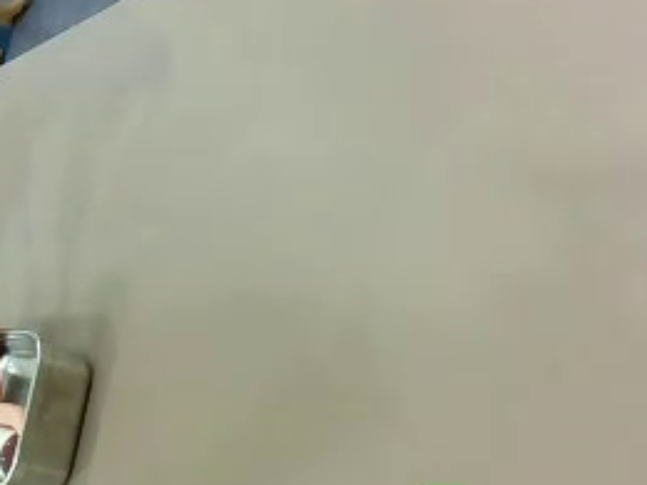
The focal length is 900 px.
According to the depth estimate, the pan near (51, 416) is 0.64 metres from the camera.
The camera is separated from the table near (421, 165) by 0.51 metres.
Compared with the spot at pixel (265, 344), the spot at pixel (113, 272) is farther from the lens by 0.15 metres.
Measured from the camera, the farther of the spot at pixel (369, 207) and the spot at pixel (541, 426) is the spot at pixel (369, 207).
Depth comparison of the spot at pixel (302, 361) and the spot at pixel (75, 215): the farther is the spot at pixel (75, 215).
